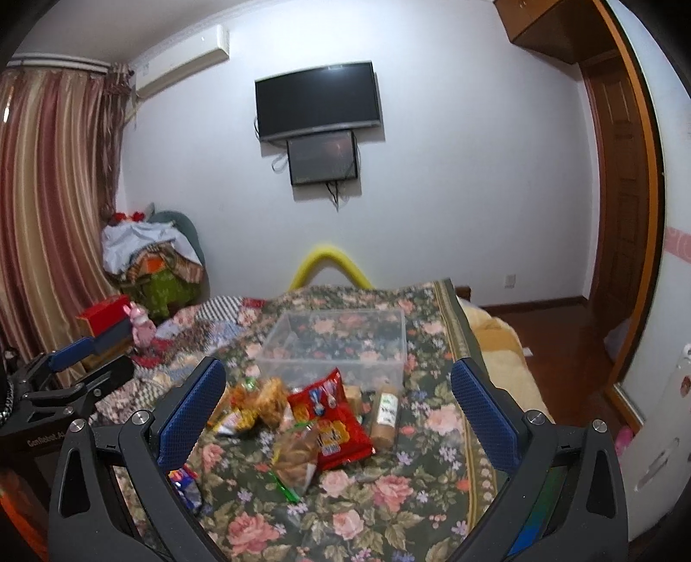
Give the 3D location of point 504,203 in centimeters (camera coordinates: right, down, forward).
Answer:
(108.2, -54.0, 143.1)

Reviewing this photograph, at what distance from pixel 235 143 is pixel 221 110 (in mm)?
298

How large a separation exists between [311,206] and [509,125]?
1.44 metres

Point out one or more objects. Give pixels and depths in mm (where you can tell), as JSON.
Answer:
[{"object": "small brown bottle", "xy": [385, 417], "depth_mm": 328}, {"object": "bed", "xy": [432, 489], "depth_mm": 227}, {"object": "red packet", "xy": [331, 417], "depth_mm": 304}, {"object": "empty clear plastic bin", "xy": [337, 346]}]

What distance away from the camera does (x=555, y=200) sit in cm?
135.0

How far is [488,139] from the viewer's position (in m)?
1.29

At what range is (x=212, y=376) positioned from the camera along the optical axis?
0.318ft

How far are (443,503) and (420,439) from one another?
0.370 ft

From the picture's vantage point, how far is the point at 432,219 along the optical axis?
153.6 centimetres

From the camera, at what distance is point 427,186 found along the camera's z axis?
1467mm

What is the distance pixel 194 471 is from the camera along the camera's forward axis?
0.28 meters

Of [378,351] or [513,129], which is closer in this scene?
[378,351]

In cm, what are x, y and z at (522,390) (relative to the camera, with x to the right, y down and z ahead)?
(33.1, 18.5, 36.8)

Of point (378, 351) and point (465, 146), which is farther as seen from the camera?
point (465, 146)

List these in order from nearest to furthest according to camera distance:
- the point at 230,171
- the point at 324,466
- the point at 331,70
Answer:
the point at 324,466 → the point at 331,70 → the point at 230,171

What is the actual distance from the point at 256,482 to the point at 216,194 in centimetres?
177.0

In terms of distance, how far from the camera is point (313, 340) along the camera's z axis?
59.2 cm

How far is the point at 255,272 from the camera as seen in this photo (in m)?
1.78
